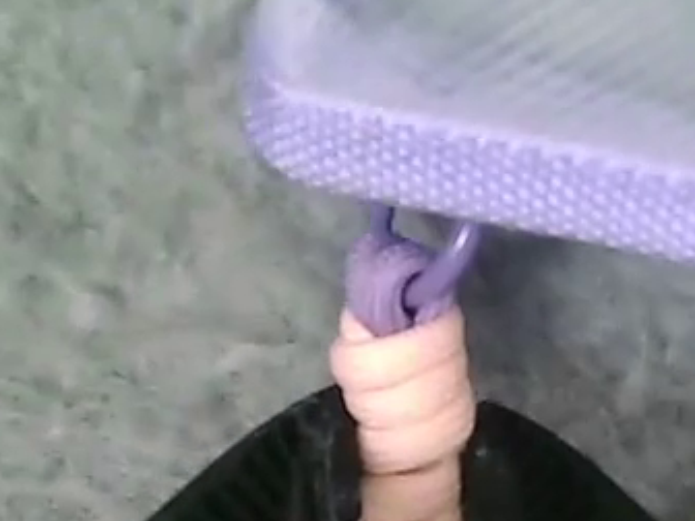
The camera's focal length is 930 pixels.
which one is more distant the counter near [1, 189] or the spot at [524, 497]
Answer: the counter near [1, 189]
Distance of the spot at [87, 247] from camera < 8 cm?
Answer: no
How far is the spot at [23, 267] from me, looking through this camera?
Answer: 14.4 cm
